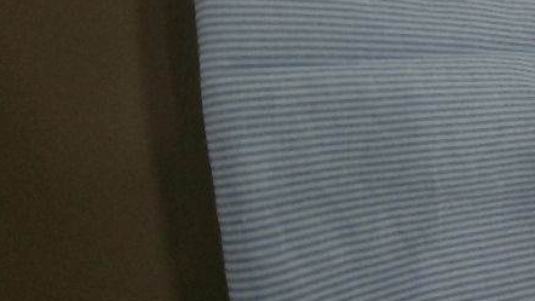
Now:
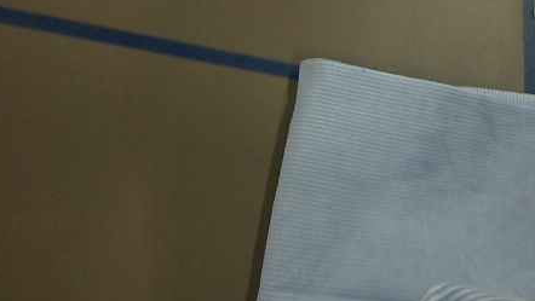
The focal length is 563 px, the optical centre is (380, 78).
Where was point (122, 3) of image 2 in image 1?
out of view
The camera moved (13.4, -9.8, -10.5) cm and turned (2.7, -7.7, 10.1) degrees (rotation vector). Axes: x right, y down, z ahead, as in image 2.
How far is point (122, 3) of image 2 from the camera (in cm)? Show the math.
In image 1: out of view, so can't triangulate
Depth ≈ 34.6 cm
